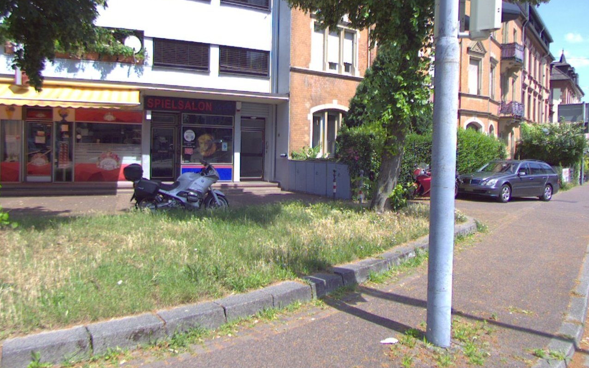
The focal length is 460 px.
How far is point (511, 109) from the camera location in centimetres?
2753

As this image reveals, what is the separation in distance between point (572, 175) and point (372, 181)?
2550 centimetres

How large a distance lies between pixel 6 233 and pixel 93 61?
37.5 ft

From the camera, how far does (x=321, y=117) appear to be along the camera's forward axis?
62.2 ft

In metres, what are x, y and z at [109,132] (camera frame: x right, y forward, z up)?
(-9.71, 23.43, 2.57)

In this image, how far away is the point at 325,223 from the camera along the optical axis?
7.84 metres

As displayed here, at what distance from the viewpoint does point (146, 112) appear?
51.8ft

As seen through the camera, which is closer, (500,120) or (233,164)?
(233,164)

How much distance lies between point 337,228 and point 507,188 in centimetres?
1095

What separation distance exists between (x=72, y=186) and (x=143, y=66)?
479 centimetres

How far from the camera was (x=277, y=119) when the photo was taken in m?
18.6

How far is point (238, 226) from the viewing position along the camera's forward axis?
6.89m

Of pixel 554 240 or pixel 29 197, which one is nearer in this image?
pixel 554 240

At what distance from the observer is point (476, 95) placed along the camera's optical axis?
2455 centimetres

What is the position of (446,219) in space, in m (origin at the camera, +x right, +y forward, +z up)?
(2.91, 8.99, -0.66)

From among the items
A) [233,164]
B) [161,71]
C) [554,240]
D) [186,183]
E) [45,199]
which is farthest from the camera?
[233,164]

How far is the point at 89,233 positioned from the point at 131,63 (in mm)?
11187

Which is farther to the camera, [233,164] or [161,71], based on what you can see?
[233,164]

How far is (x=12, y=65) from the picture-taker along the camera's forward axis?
7769 mm

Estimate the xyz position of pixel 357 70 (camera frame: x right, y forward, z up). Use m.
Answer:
(2.67, 19.61, 4.70)

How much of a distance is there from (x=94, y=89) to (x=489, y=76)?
20302 mm

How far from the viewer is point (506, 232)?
9.25 meters

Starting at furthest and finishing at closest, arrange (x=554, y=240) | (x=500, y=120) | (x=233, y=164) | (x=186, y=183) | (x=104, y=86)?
(x=500, y=120)
(x=233, y=164)
(x=104, y=86)
(x=186, y=183)
(x=554, y=240)
